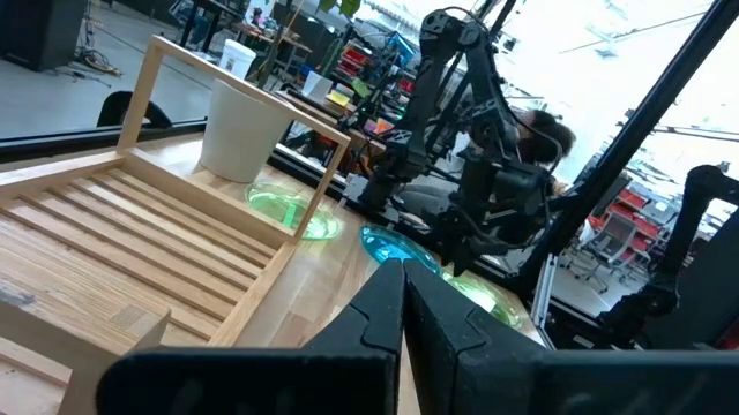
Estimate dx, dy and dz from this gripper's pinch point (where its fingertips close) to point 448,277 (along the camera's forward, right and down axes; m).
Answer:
(0.588, 0.133, 0.105)

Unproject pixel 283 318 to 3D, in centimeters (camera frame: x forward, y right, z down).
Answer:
(37.3, -8.8, 10.8)

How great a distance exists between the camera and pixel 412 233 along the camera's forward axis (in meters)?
0.777

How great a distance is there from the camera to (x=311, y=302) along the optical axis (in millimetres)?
419

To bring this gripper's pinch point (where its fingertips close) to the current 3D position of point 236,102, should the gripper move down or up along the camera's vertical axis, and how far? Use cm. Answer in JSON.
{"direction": "up", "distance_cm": 17.6}

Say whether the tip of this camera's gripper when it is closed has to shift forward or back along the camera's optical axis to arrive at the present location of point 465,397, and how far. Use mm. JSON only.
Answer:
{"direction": "back", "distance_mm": 53}

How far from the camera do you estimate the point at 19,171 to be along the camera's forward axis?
1.135ft

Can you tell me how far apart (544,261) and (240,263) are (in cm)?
61.8

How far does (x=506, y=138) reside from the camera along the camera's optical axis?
0.591 m

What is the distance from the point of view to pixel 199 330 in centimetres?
30.3

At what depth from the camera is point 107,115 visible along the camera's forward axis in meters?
0.576

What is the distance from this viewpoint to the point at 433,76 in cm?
70.3

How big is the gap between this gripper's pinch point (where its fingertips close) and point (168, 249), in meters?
0.342

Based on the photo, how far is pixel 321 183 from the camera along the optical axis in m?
0.479

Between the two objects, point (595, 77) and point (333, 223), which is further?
point (595, 77)

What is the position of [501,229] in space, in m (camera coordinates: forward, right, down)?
(0.610, 0.212, 0.032)

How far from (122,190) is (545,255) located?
746mm

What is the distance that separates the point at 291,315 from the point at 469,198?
360mm

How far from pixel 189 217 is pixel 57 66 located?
3664 mm

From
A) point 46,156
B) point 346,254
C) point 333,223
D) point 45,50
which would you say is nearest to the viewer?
point 46,156

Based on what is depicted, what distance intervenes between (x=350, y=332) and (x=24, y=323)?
0.208 metres

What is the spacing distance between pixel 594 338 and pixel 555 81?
4728 millimetres

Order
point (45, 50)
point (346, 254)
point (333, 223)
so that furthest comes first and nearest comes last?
point (45, 50), point (333, 223), point (346, 254)

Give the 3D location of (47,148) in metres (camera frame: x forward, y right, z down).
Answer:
(0.415, -0.363, -0.070)

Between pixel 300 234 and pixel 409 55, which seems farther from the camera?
pixel 409 55

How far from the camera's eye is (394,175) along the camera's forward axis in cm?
74.1
